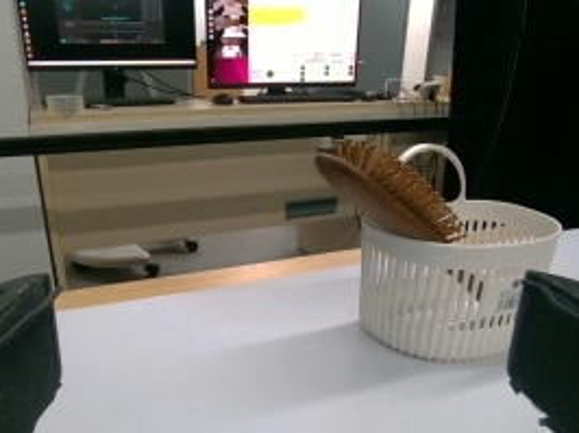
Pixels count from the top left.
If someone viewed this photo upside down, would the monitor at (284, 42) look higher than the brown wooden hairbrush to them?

no

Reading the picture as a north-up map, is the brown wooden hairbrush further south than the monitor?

yes

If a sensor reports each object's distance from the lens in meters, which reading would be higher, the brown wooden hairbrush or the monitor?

the monitor

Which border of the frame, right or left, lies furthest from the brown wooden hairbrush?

left

